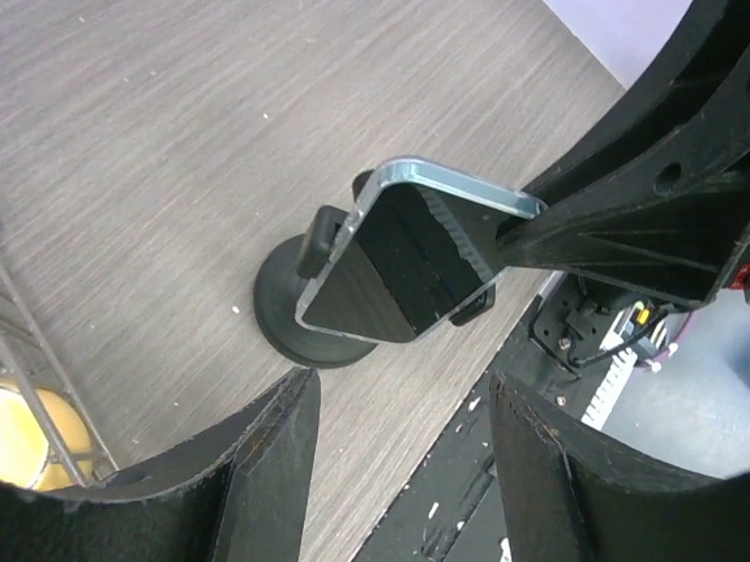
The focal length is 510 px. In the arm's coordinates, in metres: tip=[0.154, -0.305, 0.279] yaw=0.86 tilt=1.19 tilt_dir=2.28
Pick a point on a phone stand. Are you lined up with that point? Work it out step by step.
Phone stand: pixel (278, 279)
Spot straight below the gripper: (282, 433)
Offset right in the image ≈ -0.013 m
Offset up in the image ≈ 0.114 m
Image right, in the arm's axes = (cos(yaw), sin(yaw)) = (cos(0.86), sin(0.86)) = (0.652, 0.758)
Image up, in the arm's axes = (-sin(yaw), cos(yaw)) = (-0.758, 0.652)
Move = offset right × image right + offset up × image up = -0.013 × (0.652, 0.758) + 0.114 × (-0.758, 0.652) = (-0.095, 0.064) m
Target = tip + move = (0.154, -0.305) + (-0.095, 0.064) = (0.059, -0.241) m
Distance to move = √((-0.095)² + 0.064²) = 0.115 m
Lined up (within 0.02 m)? 0.115 ≥ 0.02, so no
